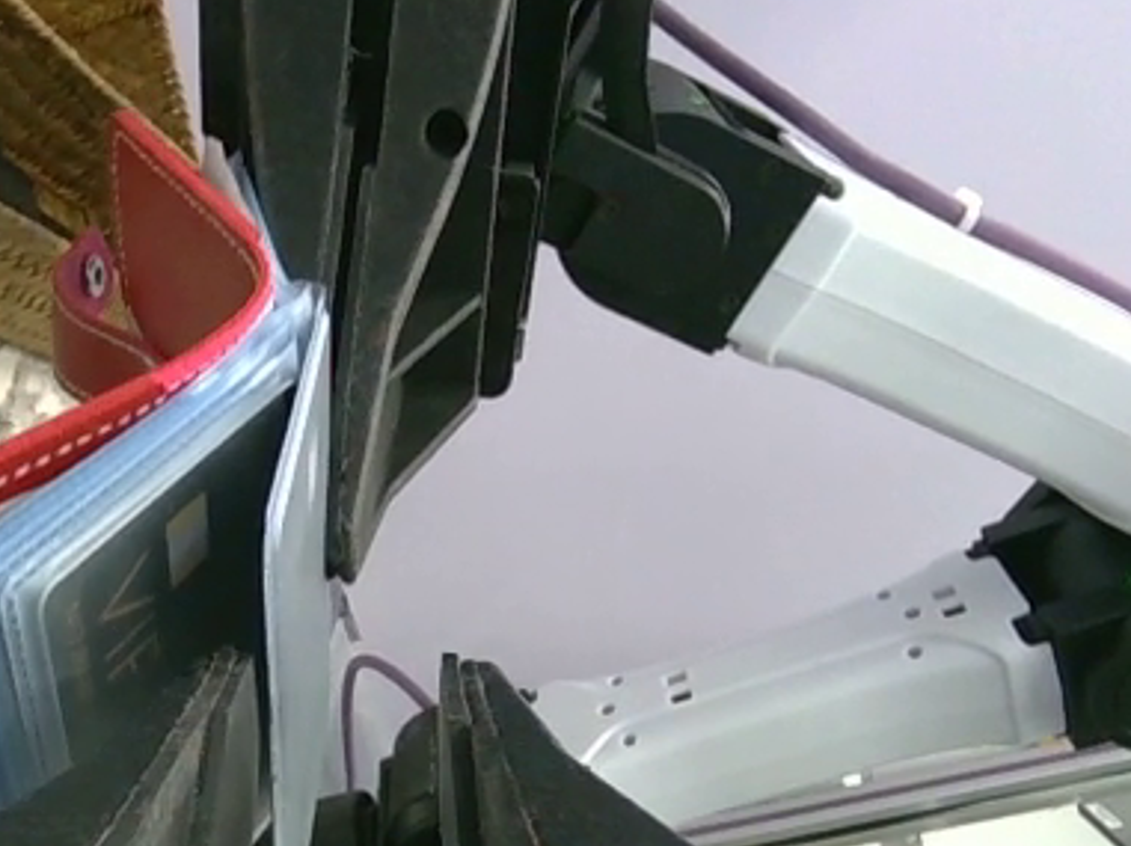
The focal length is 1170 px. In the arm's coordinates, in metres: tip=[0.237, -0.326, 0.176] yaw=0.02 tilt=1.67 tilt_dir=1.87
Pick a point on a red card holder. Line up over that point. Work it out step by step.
Red card holder: at (188, 268)
Going straight down, the gripper lands: left of the picture
Offset right in the picture ≈ -0.037 m (measured in the arm's xy plane; from this camera angle, the point appears right of the landing spot)
Offset up in the picture ≈ 0.070 m
Picture right, in the arm's axes = (cos(yaw), sin(yaw)) = (cos(0.02), sin(0.02)) = (1.000, 0.020)
Picture up, in the arm's axes = (-sin(yaw), cos(yaw)) = (-0.020, 1.000)
Move = offset right × picture right + offset up × picture up = -0.037 × (1.000, 0.020) + 0.070 × (-0.020, 1.000) = (-0.038, 0.069) m
Target = tip + move = (0.237, -0.326) + (-0.038, 0.069) = (0.199, -0.257) m
Distance to move = √((-0.038)² + 0.069²) = 0.079 m
Lined up before moving (within 0.02 m)? 0.079 ≥ 0.02, so no
